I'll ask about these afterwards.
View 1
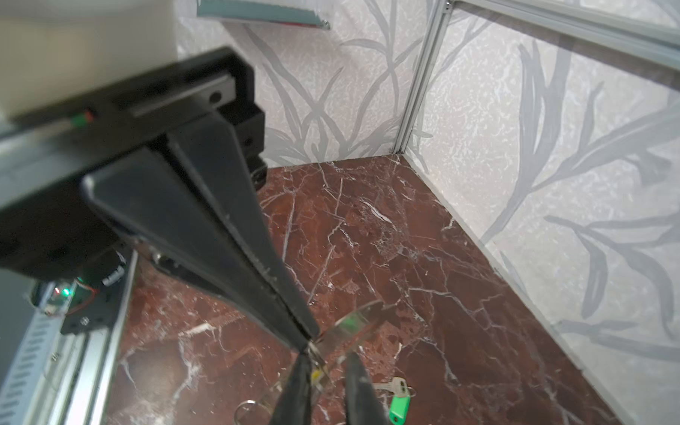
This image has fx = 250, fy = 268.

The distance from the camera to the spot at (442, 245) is 23.2 inches.
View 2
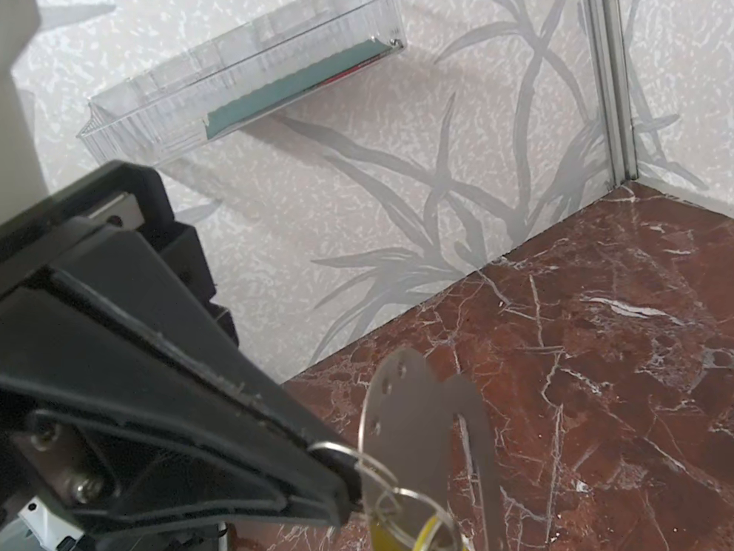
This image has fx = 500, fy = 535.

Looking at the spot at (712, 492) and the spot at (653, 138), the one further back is the spot at (653, 138).
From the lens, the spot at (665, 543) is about 14.1 inches away.
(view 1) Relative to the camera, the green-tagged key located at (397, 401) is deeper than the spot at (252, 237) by 11.2 inches.
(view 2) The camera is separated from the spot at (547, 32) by 28.2 inches.
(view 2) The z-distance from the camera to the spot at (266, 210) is 28.3 inches.
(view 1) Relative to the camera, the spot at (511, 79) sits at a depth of 20.9 inches.
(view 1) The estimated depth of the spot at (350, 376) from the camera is 3.1 inches.
